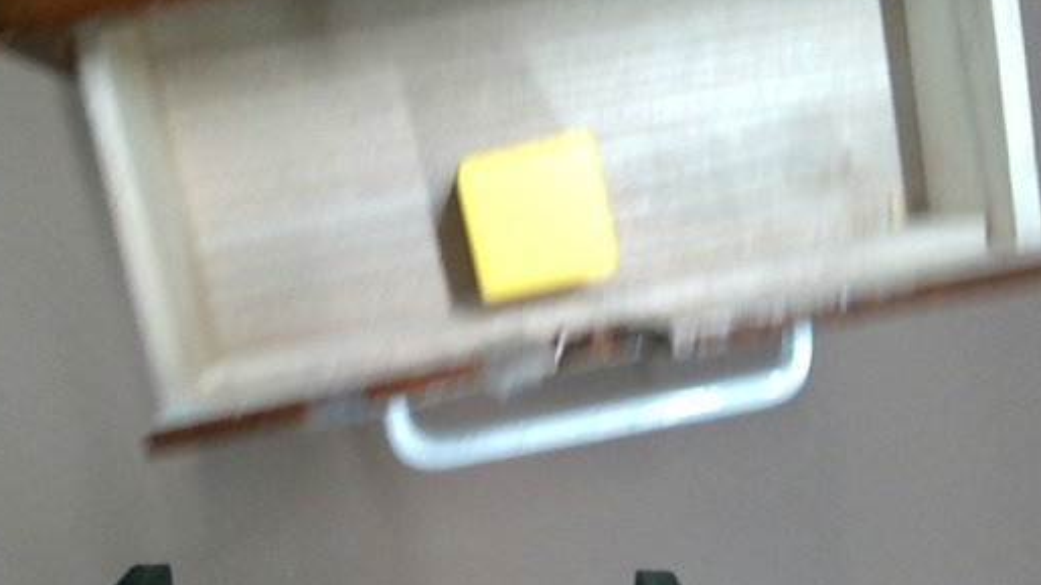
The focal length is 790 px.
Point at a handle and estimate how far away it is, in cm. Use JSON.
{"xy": [600, 420], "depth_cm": 34.3}
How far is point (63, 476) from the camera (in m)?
0.460
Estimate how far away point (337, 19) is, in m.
0.322
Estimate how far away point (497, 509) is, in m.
0.463
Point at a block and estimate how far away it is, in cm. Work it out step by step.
Position in the image: (535, 213)
Edges: (521, 143), (555, 290)
Span in the image = sqrt((555 - 521)**2 + (290 - 143)**2) = 151 px
Actual span ~ 5.3 cm
Depth = focal length * actual span / span in the image = 790 * 5.3 / 151 = 27.7 cm
